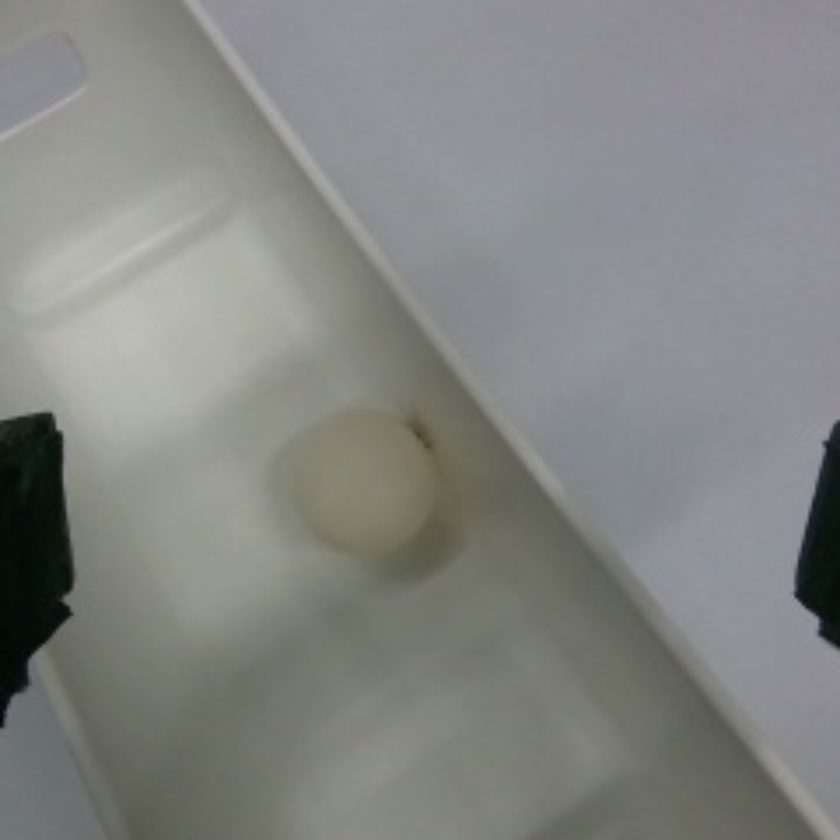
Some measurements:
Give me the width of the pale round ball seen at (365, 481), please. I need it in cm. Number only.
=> 5
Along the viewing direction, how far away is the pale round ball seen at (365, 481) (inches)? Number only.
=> 9
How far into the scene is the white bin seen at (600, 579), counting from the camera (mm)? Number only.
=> 137
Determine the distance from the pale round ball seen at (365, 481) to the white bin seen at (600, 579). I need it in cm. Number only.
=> 10
